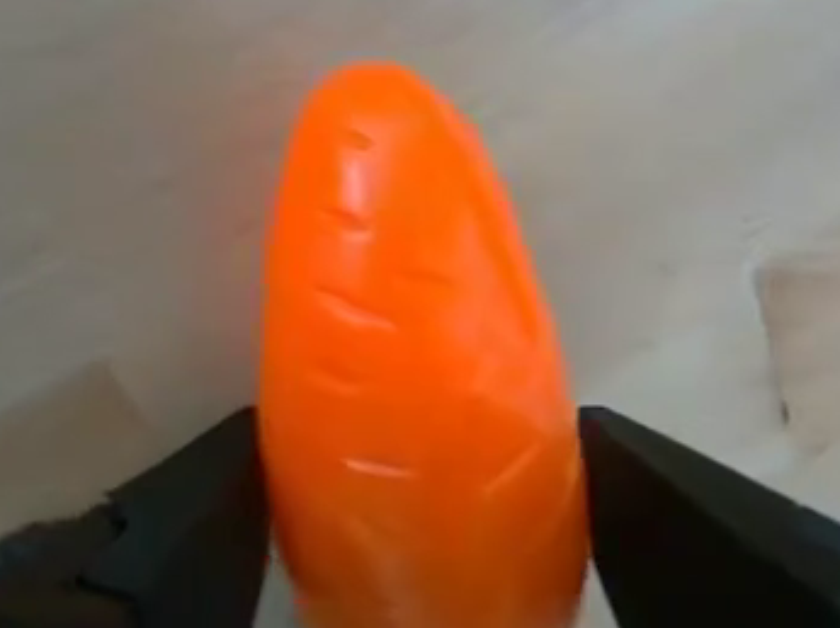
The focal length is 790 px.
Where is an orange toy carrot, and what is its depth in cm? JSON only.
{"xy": [411, 415], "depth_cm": 8.3}
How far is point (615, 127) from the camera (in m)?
0.12
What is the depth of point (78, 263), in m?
0.10
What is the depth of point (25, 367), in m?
0.10
